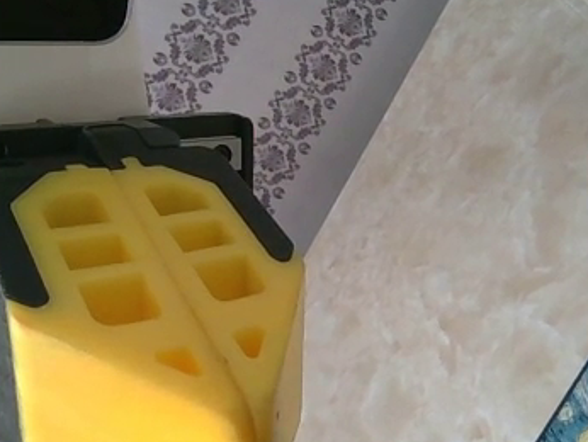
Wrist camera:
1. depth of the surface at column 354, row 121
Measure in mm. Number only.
792
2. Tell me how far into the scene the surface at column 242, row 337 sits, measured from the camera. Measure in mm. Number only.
103
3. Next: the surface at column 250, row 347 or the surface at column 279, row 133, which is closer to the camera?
surface at column 250, row 347
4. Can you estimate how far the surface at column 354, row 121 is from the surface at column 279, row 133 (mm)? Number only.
92
